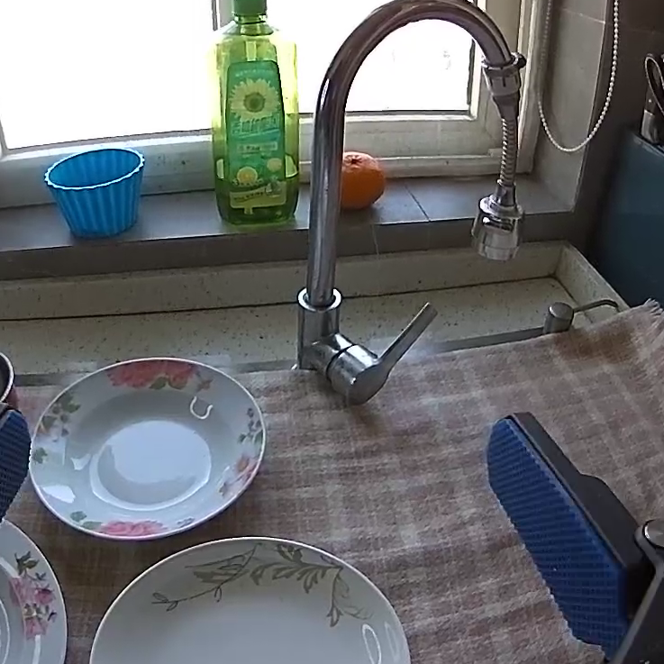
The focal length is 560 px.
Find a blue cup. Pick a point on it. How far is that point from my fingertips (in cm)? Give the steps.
Where the fingertips would meet: at (258, 407), depth ~ 12.9 cm
Blue cup: at (89, 214), depth ~ 57.6 cm
Ahead = object depth - fingertip depth = 57.6 - 12.9 = 44.7 cm
Right of the fingertips ~ -17.7 cm
Down from the fingertips ~ -7.8 cm
Distance = sqrt(ahead**2 + right**2 + down**2) = sqrt(44.7**2 + (-17.7)**2 + (-7.8)**2) = 48.7 cm
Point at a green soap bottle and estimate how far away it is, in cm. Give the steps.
Location: (250, 59)
Edges: (214, 90), (296, 87)
Size in pixels = sqrt((296 - 214)**2 + (90 - 87)**2) = 82 px
Actual size ~ 8.1 cm
Distance from the camera = focal length * actual size / size in pixels = 560 * 8.1 / 82 = 55.3 cm
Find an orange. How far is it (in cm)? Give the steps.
Location: (365, 181)
Edges: (363, 153), (363, 208)
Size in pixels = 208 - 153 = 55 px
Actual size ~ 6.1 cm
Distance from the camera = focal length * actual size / size in pixels = 560 * 6.1 / 55 = 62.1 cm
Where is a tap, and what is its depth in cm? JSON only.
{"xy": [354, 368], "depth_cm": 43.2}
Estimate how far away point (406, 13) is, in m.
0.347
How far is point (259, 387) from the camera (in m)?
0.475
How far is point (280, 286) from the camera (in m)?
0.616
